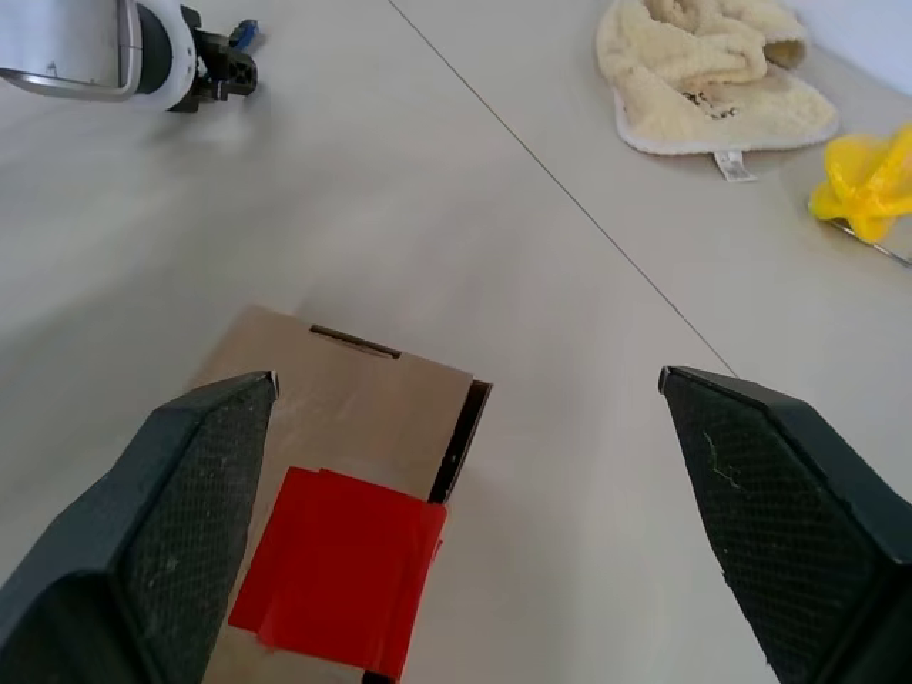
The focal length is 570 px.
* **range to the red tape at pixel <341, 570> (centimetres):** 14
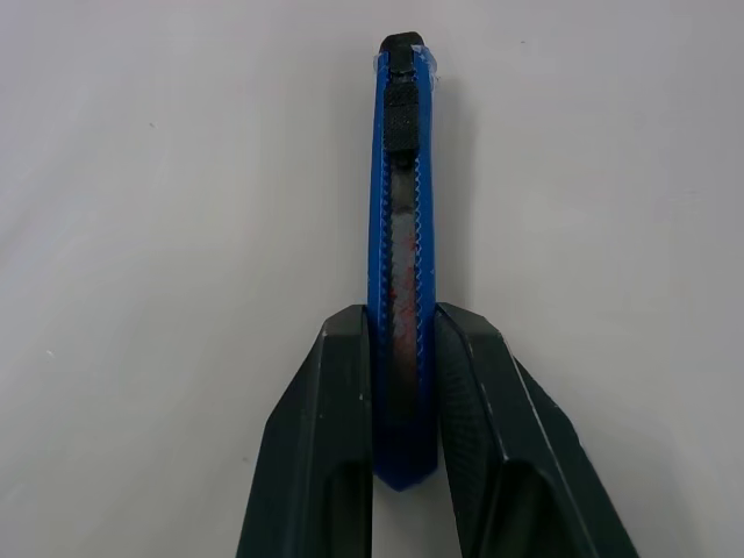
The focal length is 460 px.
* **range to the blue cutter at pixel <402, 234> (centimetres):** 10
